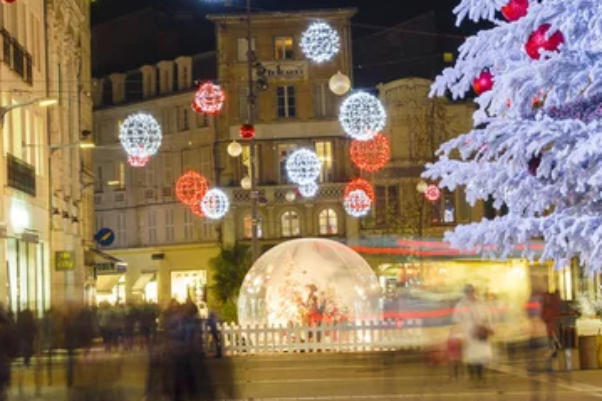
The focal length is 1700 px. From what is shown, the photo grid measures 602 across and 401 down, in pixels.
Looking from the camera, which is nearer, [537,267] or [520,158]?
[520,158]

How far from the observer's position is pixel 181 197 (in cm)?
4853

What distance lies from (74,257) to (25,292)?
11890 mm

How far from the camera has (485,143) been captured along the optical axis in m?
13.7

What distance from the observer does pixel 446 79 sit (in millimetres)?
14394

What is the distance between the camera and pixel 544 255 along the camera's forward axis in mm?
13878

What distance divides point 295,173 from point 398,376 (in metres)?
18.4

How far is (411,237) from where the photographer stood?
237 feet

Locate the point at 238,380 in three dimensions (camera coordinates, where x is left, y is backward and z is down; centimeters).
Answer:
(114, -3126, 329)

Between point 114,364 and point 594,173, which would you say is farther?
point 114,364

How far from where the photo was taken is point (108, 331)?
40271 mm

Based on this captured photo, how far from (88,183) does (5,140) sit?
73.0 ft

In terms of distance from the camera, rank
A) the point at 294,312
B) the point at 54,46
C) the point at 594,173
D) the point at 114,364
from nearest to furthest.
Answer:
the point at 594,173, the point at 114,364, the point at 294,312, the point at 54,46

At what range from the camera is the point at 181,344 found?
18735 mm

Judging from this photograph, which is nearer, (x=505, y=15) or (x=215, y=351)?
(x=505, y=15)

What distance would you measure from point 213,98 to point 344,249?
6.48 m

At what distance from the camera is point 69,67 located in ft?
201

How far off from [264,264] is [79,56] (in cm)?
2240

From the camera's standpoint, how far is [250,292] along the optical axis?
45047mm

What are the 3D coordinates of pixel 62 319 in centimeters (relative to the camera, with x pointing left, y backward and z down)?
(509, -3652, 254)

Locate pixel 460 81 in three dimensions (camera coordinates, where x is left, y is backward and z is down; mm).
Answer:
(-1371, -14555, -1024)

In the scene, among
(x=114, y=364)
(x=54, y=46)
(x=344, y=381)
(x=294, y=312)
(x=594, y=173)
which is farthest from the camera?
(x=54, y=46)

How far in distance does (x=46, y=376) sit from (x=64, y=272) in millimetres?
22248
